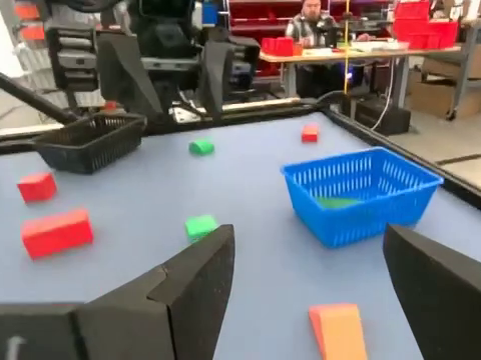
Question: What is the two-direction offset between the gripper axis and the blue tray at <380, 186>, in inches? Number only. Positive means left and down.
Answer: [-4.9, 4.0]

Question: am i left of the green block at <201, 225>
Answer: Nope

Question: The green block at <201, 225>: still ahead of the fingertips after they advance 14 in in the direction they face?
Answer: Nope

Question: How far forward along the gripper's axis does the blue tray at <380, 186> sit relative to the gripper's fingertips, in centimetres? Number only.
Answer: 30.5

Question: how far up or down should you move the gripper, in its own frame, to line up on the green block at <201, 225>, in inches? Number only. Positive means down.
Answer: 4.0

